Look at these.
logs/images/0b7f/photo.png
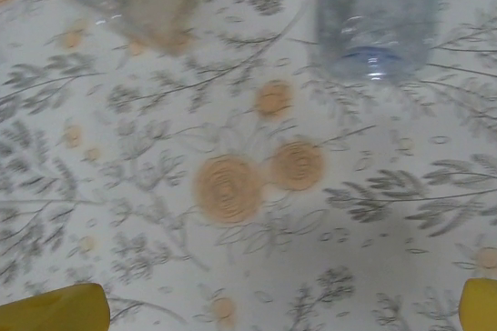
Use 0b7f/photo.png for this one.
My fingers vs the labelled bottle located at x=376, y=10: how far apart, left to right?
Right by 5.0 cm
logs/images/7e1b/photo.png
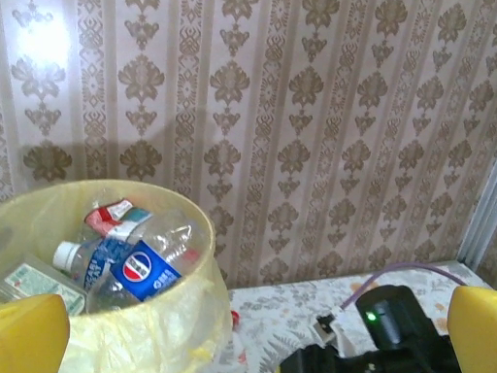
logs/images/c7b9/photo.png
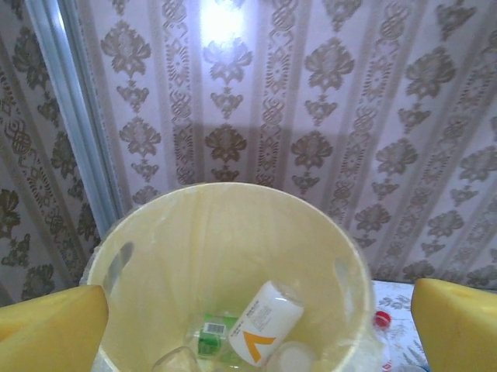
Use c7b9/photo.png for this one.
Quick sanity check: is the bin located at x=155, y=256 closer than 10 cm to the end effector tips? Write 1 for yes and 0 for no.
0
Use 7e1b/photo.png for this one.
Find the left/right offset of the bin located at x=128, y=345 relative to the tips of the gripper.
Left by 10.2 cm
